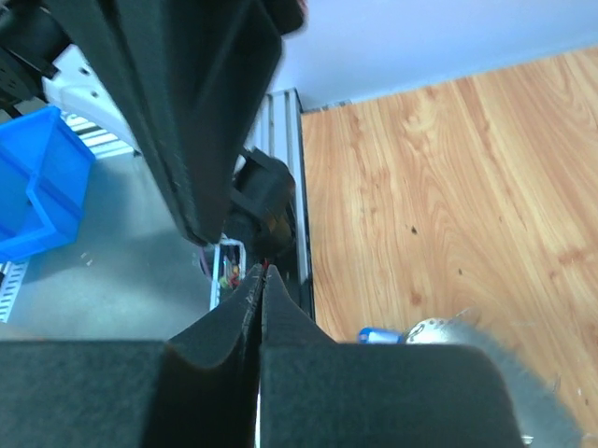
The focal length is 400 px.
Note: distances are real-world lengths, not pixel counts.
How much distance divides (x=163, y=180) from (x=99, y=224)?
1.981 feet

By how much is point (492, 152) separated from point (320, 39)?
31.1 centimetres

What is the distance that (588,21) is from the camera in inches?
24.28

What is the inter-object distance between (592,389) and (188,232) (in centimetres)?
41.4

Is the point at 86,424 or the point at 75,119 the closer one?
the point at 86,424

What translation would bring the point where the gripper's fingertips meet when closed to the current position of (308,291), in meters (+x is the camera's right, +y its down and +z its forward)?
(0.024, 0.064, 0.342)

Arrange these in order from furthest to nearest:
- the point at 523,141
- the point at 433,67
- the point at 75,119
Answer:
the point at 75,119 → the point at 433,67 → the point at 523,141

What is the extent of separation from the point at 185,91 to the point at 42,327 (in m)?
0.595

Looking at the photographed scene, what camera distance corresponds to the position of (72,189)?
652mm

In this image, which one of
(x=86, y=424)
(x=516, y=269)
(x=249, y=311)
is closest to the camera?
(x=86, y=424)

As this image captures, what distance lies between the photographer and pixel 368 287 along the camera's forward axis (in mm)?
476

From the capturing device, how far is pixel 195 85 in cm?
11.1

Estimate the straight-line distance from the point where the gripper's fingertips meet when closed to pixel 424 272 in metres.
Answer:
0.358

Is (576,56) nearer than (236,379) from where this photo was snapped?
No

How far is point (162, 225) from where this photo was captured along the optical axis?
0.609 meters

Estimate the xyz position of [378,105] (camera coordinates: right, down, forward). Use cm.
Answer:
(12.5, -18.7, 63.7)

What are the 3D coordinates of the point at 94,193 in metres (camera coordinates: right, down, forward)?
(-0.360, -0.053, 0.689)

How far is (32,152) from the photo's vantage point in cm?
70.3

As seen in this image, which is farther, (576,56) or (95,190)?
(95,190)

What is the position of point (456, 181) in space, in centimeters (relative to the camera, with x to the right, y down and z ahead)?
(20.1, -5.5, 52.5)

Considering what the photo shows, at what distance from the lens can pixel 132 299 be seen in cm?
54.6

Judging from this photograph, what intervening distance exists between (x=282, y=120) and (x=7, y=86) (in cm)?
40.0

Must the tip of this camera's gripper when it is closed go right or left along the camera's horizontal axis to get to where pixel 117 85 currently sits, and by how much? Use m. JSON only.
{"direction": "left", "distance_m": 0.037}

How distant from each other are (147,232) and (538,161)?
0.548 m

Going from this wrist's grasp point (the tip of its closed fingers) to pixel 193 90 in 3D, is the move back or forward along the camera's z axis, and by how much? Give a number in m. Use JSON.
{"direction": "back", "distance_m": 0.039}

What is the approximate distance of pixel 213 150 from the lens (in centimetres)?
11.9

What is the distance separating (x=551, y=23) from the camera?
620 mm
